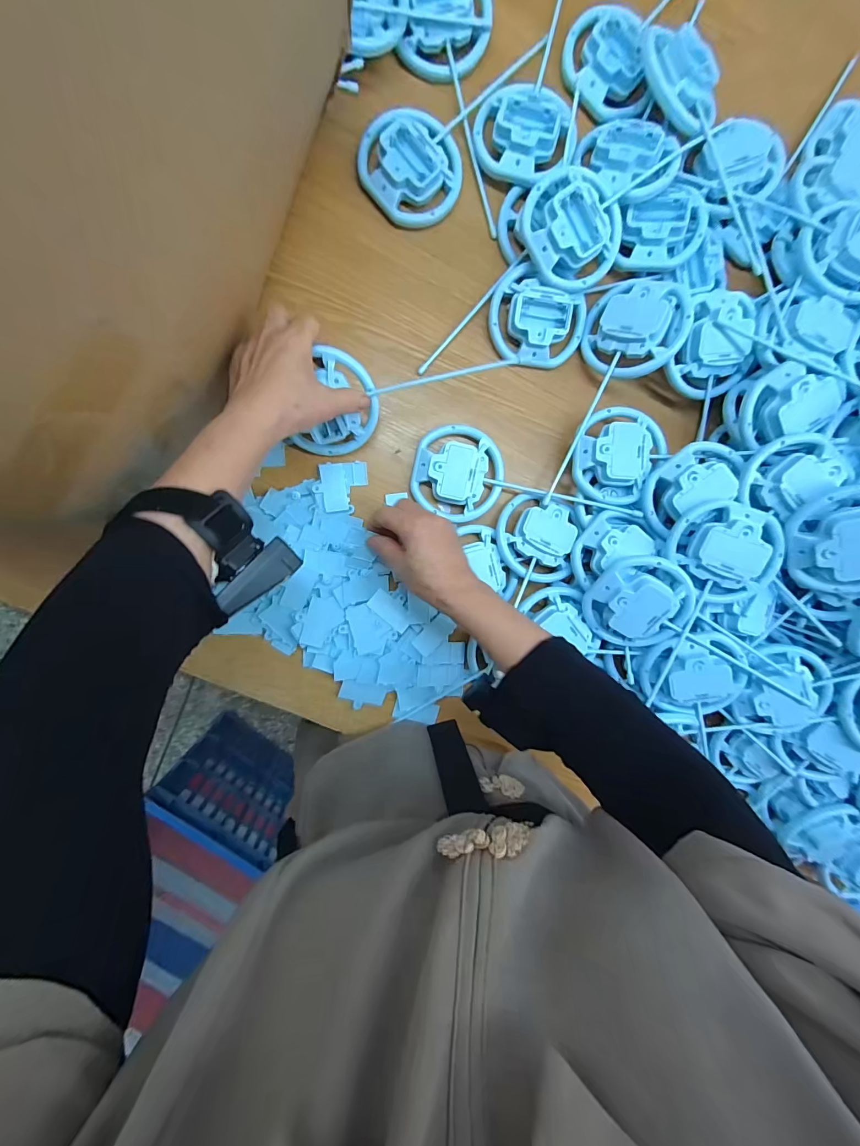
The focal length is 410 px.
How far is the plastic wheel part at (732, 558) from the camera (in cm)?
40.8
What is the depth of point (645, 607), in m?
0.404
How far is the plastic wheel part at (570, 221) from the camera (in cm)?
40.8
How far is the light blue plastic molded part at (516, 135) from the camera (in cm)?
41.0
